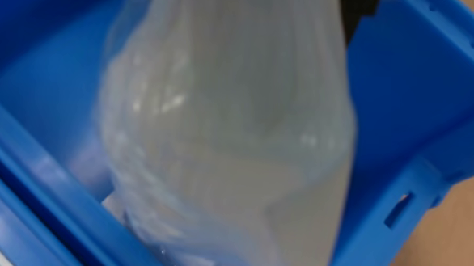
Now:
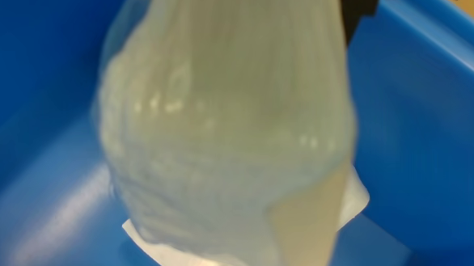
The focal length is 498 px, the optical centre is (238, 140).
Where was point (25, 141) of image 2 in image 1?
[31, 31]
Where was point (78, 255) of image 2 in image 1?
[63, 127]
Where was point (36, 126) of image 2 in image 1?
[42, 21]
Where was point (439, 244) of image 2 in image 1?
[369, 157]
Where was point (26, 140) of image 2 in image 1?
[32, 30]
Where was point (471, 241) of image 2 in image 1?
[391, 149]
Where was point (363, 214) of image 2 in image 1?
hidden
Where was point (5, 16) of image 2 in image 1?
out of view
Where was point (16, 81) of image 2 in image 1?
out of view
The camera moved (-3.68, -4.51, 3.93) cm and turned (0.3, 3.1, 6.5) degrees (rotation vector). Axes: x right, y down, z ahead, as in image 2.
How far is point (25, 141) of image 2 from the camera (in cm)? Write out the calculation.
In image 1: (31, 31)
Lens distortion: small
Without the rotation = (31, 31) rotated by (-0.3, -3.1, -6.5) degrees = (-12, 57)
Shift in y = 57 - 141 = -84 px
Pixels from centre = 57 - 140 = -83 px
Depth = (focal length · move down - pixels from centre · move ahead) / shift = (498 · (-4.51) - (-83) · 3.93) / (-84) = (-2245.98 - (-326.19)) / (-84) = -1919.79 / (-84) = 22.9 cm
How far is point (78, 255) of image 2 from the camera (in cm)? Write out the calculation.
In image 1: (63, 127)
Lens distortion: small
Without the rotation = (63, 127) rotated by (-0.3, -3.1, -6.5) degrees = (32, 151)
Shift in y = 151 - 255 = -104 px
Pixels from centre = 151 - 140 = 11 px
Depth = (focal length · move down - pixels from centre · move ahead) / shift = (498 · (-4.51) - 11 · 3.93) / (-104) = (-2245.98 - 43.23) / (-104) = -2289.21 / (-104) = 22.0 cm
